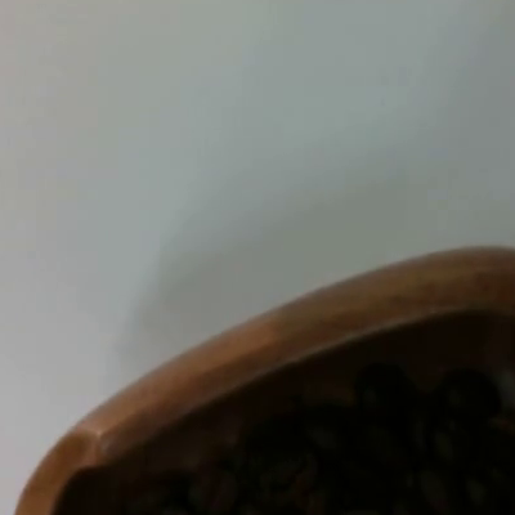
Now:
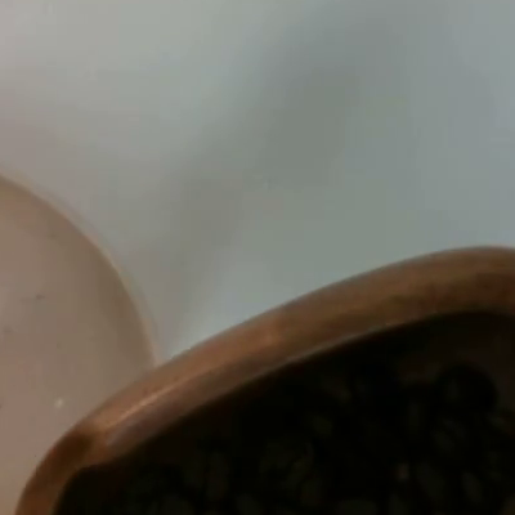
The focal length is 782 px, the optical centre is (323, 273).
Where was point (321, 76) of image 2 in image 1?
out of view
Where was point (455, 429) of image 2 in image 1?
moved
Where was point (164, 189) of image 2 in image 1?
out of view
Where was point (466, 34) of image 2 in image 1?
out of view
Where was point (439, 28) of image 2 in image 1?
out of view
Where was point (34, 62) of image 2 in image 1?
out of view
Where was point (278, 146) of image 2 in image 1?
out of view
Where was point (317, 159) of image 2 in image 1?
out of view
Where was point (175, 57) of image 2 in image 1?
out of view
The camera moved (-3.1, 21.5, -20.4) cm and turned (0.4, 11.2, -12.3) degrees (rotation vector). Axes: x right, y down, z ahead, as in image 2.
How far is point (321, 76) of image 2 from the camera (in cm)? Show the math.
Same point in image 1: out of view, so can't triangulate
Estimated depth ≈ 35.9 cm
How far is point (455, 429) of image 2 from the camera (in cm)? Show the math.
Same point in image 1: it moved, so can't triangulate
Estimated depth ≈ 12.7 cm
